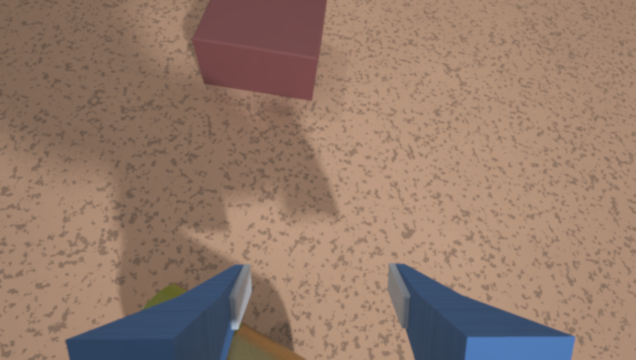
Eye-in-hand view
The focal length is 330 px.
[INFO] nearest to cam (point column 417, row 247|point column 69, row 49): point column 417, row 247
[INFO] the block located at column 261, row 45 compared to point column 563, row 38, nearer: block located at column 261, row 45
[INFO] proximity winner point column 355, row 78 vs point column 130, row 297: point column 130, row 297
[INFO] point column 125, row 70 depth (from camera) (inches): 8
